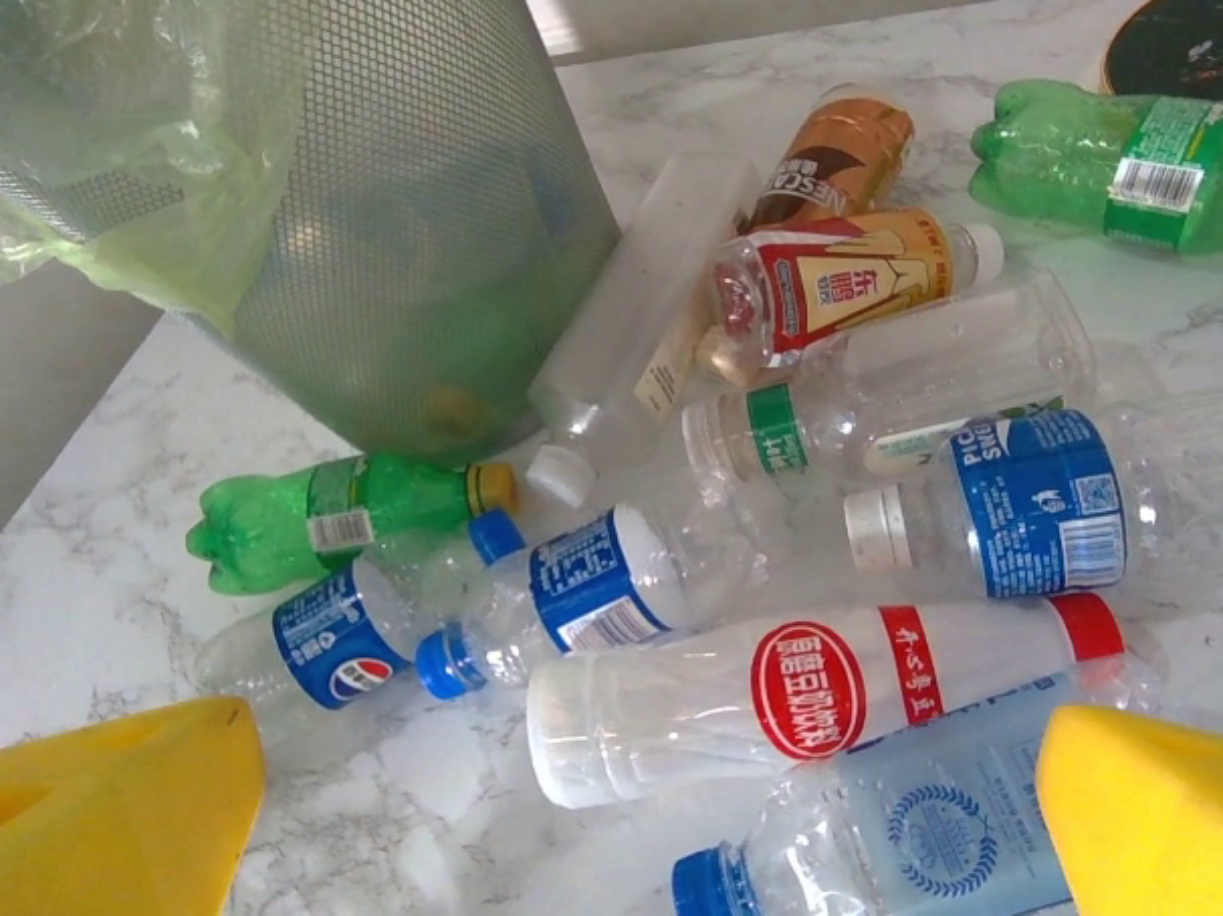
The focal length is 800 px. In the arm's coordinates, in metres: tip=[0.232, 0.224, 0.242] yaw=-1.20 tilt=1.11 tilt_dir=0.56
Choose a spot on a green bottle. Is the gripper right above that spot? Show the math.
Green bottle: pixel (1159, 170)
Where the gripper would land: below the image
Offset right in the image ≈ 0.161 m
Offset up in the image ≈ 0.258 m
Image right, in the arm's axes = (cos(yaw), sin(yaw)) = (cos(-1.20), sin(-1.20)) = (0.362, -0.932)
Image up, in the arm's axes = (-sin(yaw), cos(yaw)) = (0.932, 0.362)
Move = offset right · image right + offset up · image up = 0.161 · (0.362, -0.932) + 0.258 · (0.932, 0.362) = (0.299, -0.057) m
Goal = tip + move = (0.232, 0.224) + (0.299, -0.057) = (0.531, 0.167) m
Length of the move = √(0.299² + (-0.057)²) = 0.304 m
Lined up (within 0.02 m)? 0.304 ≥ 0.02, so no
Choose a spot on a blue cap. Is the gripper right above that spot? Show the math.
Blue cap: pixel (451, 674)
Where the gripper would land: below the image
Offset right in the image ≈ -0.166 m
Offset up in the image ≈ 0.096 m
Image right, in the arm's axes = (cos(yaw), sin(yaw)) = (cos(-1.20), sin(-1.20)) = (0.362, -0.932)
Image up, in the arm's axes = (-sin(yaw), cos(yaw)) = (0.932, 0.362)
Move = offset right · image right + offset up · image up = -0.166 · (0.362, -0.932) + 0.096 · (0.932, 0.362) = (0.029, 0.189) m
Goal = tip + move = (0.232, 0.224) + (0.029, 0.189) = (0.261, 0.413) m
Length of the move = √(0.029² + 0.189²) = 0.191 m
Lined up (within 0.02 m)? 0.191 ≥ 0.02, so no
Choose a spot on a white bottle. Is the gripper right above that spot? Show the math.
White bottle: pixel (608, 386)
Where the gripper would land: below the image
Offset right in the image ≈ -0.086 m
Offset up in the image ≈ 0.217 m
Image right, in the arm's axes = (cos(yaw), sin(yaw)) = (cos(-1.20), sin(-1.20)) = (0.362, -0.932)
Image up, in the arm's axes = (-sin(yaw), cos(yaw)) = (0.932, 0.362)
Move = offset right · image right + offset up · image up = -0.086 · (0.362, -0.932) + 0.217 · (0.932, 0.362) = (0.171, 0.159) m
Goal = tip + move = (0.232, 0.224) + (0.171, 0.159) = (0.403, 0.383) m
Length of the move = √(0.171² + 0.159²) = 0.233 m
Lined up (within 0.02 m)? 0.233 ≥ 0.02, so no
